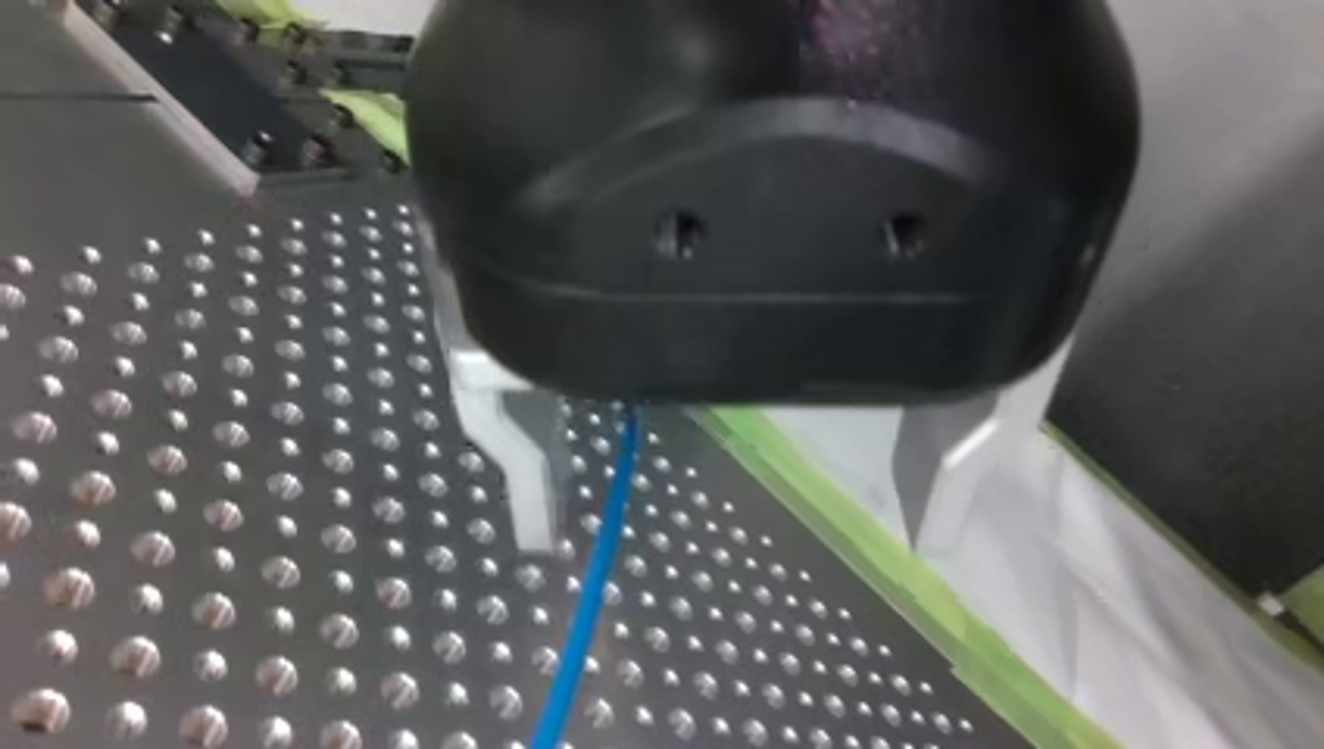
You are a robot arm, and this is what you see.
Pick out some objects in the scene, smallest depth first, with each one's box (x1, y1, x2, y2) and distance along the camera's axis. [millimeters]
1. black metal plate: [106, 3, 337, 175], 331 mm
2. green tape: [322, 91, 409, 162], 388 mm

